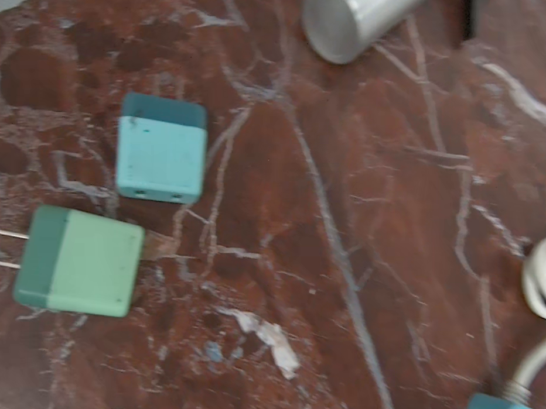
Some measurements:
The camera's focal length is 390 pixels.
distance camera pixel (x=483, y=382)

I'd estimate 25.4 centimeters.

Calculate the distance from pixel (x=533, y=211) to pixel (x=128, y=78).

~30.1 centimeters

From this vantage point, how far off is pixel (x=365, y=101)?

Depth: 27.5 centimeters.

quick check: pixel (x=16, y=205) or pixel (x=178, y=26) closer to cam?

Pixel (x=16, y=205).

